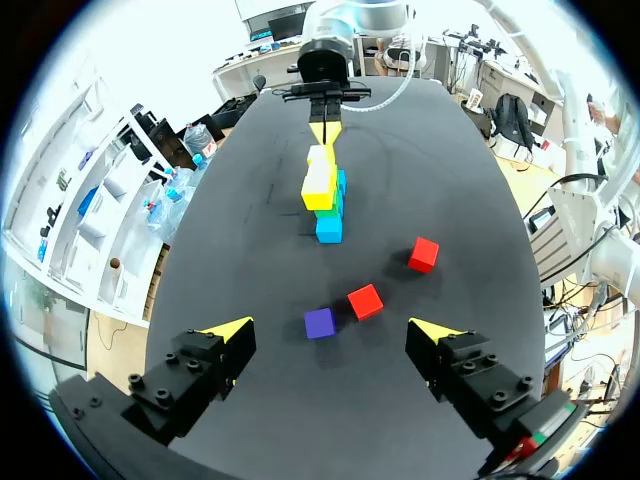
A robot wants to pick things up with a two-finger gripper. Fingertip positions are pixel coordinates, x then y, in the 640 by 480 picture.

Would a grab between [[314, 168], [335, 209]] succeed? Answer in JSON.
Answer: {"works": false, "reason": "finger_hits_object"}

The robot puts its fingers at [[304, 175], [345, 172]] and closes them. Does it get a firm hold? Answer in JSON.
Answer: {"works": true}

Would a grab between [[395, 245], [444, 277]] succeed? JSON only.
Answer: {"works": true}

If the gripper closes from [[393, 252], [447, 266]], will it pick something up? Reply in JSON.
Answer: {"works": true}

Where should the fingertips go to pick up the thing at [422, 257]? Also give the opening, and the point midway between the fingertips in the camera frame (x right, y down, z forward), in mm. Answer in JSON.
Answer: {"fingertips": [[404, 251], [438, 266]], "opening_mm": 51, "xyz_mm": [120, 19, 257]}

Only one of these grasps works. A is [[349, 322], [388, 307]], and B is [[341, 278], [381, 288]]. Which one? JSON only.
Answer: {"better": "A", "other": "slips"}

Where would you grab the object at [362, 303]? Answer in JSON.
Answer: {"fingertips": [[345, 314], [384, 295]]}

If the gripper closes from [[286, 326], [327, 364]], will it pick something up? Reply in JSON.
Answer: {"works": false, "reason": "slips"}

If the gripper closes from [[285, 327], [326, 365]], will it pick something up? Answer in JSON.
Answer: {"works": false, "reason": "slips"}

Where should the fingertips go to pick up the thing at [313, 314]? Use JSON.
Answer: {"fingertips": [[302, 328], [344, 322]]}

